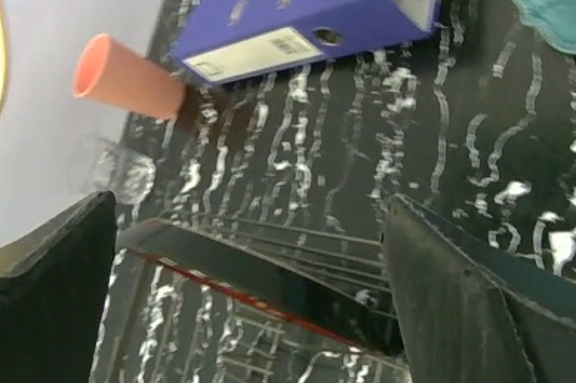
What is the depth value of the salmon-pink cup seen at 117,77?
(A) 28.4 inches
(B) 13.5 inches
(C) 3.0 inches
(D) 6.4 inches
A
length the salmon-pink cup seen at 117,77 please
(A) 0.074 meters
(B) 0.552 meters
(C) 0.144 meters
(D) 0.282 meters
C
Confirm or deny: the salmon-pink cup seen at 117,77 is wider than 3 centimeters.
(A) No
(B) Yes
B
